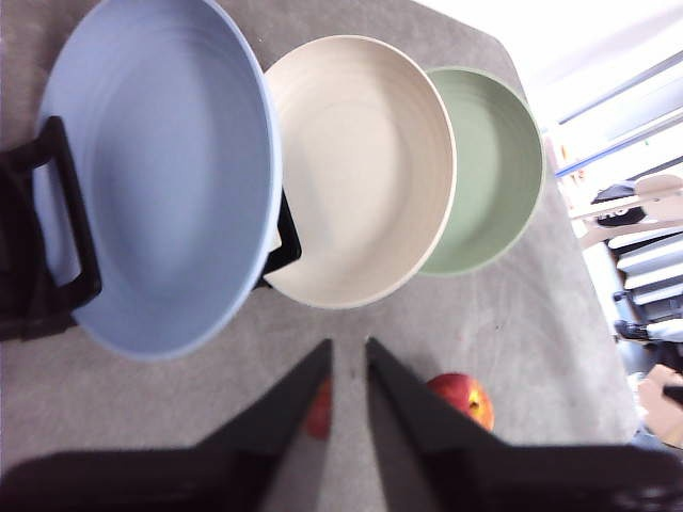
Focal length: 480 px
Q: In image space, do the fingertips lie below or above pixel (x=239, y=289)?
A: below
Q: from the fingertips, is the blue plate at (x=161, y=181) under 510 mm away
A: yes
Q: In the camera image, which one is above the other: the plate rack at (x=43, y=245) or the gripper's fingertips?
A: the plate rack at (x=43, y=245)
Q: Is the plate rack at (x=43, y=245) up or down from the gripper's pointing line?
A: down
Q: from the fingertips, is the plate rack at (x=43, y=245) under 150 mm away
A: no
